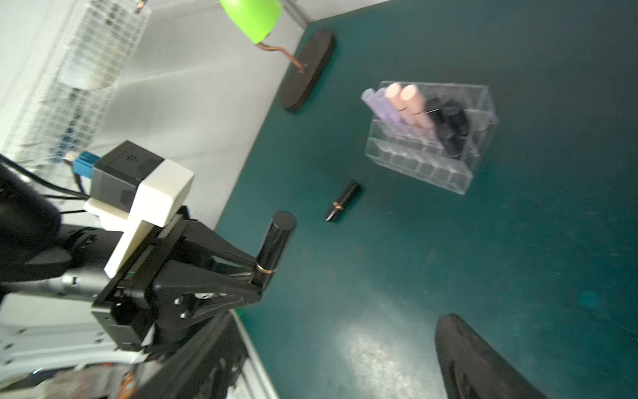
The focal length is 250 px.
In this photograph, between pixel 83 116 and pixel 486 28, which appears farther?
pixel 83 116

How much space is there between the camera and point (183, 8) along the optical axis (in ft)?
1.861

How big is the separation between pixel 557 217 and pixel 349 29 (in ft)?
1.822

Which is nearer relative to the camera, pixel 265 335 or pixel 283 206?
pixel 265 335

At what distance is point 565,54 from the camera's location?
26.8 cm

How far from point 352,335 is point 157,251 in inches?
10.71

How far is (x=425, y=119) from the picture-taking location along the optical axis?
29.2cm

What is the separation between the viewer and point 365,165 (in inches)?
16.80

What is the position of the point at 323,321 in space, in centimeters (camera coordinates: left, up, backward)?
(-0.9, -17.7, -39.4)

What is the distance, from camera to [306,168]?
534mm

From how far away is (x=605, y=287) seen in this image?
20.5 cm

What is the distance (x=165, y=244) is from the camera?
8.12 inches

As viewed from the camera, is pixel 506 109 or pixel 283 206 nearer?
pixel 506 109

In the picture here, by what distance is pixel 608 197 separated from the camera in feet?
0.711

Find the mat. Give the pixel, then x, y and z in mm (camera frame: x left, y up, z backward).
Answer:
(382, 260), at (-93, -81, -355)

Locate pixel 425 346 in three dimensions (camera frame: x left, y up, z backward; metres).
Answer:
(-0.125, -0.159, -0.289)

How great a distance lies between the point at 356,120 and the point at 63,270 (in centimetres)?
43.1

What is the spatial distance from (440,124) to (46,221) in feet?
1.165

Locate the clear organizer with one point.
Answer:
[421,169]
